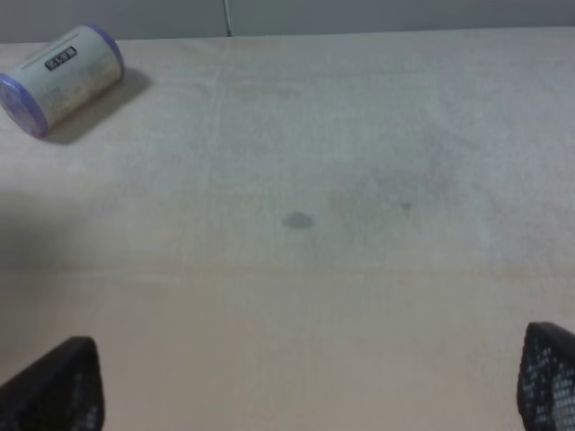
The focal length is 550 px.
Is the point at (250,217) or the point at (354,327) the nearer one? the point at (354,327)
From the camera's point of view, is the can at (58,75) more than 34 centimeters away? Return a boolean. true
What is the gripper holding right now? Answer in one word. Nothing
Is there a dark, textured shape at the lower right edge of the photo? Yes, there is a dark, textured shape at the lower right edge.
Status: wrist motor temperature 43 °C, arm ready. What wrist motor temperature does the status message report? The status message reports a wrist motor temperature of 43 °C.
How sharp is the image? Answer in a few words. Slightly soft and blurry
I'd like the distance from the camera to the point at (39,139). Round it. about 55 centimeters
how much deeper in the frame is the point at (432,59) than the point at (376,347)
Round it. about 24 centimeters
